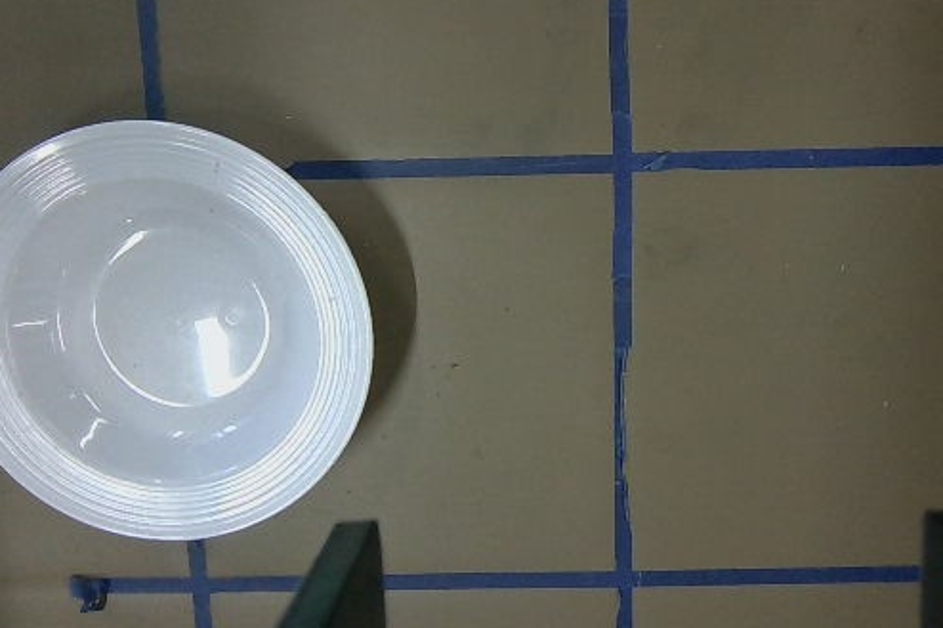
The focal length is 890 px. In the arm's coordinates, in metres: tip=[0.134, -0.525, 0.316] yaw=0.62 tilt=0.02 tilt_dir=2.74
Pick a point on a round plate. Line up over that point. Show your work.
Round plate: at (170, 329)
Going straight down, the gripper lands at: (609, 264)
Offset right in the picture: about -0.239 m
Offset up in the picture: about -0.031 m
Picture right, in the arm's axes = (cos(yaw), sin(yaw)) = (cos(0.62), sin(0.62)) = (0.814, 0.581)
Picture up, in the arm's axes = (-sin(yaw), cos(yaw)) = (-0.581, 0.814)
Move = offset right * picture right + offset up * picture up = -0.239 * (0.814, 0.581) + (-0.031) * (-0.581, 0.814) = (-0.177, -0.164) m
Goal = tip + move = (0.134, -0.525) + (-0.177, -0.164) = (-0.043, -0.689) m
Distance to move = sqrt((-0.177)^2 + (-0.164)^2) = 0.241 m
Lined up before the move (within 0.02 m)? 0.241 >= 0.02, so no
